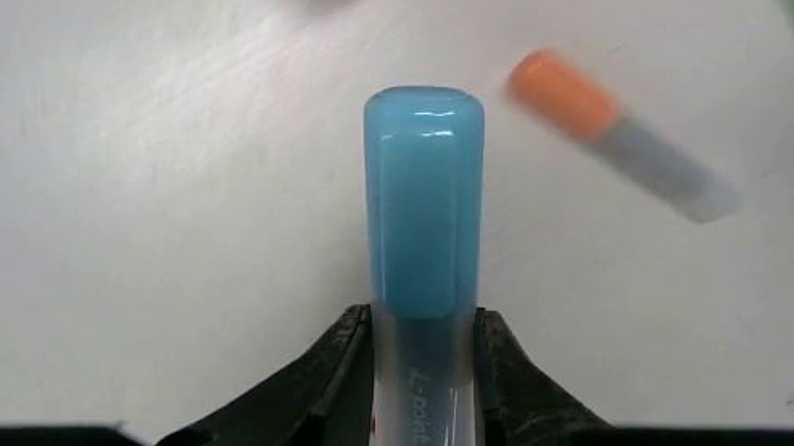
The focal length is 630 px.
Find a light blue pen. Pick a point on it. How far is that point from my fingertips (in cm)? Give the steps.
Where the fingertips would meet: at (425, 323), depth: about 14.9 cm
Light blue pen: at (422, 132), depth: about 11.8 cm
Forward = object depth - fingertip depth = 11.8 - 14.9 = -3.1 cm
Right of the fingertips: about 0.1 cm
Down from the fingertips: about -3.9 cm
Total distance = sqrt(forward^2 + right^2 + down^2) = sqrt((-3.1)^2 + 0.1^2 + (-3.9)^2) = 5.0 cm
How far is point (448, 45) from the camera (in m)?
0.274
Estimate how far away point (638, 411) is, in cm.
31.0
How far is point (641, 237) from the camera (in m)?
0.300
